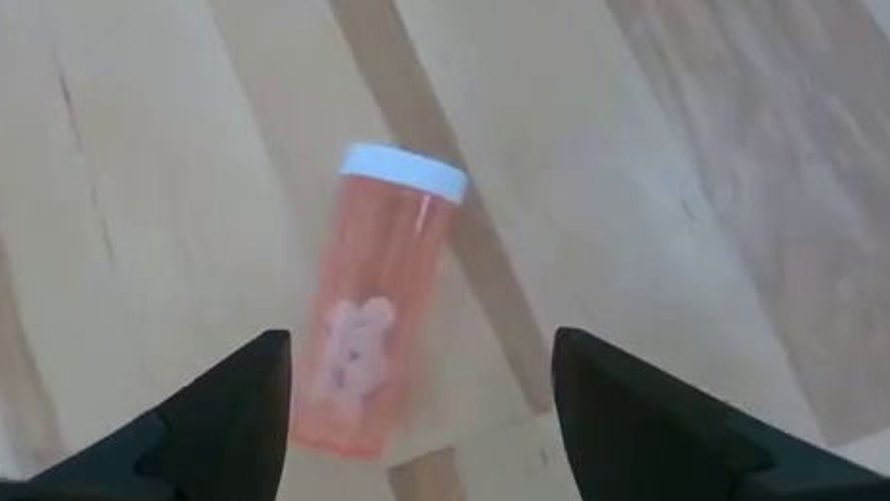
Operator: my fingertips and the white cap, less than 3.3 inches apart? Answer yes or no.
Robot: yes
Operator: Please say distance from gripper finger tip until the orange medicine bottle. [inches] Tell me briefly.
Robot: It measures 1.5 inches.
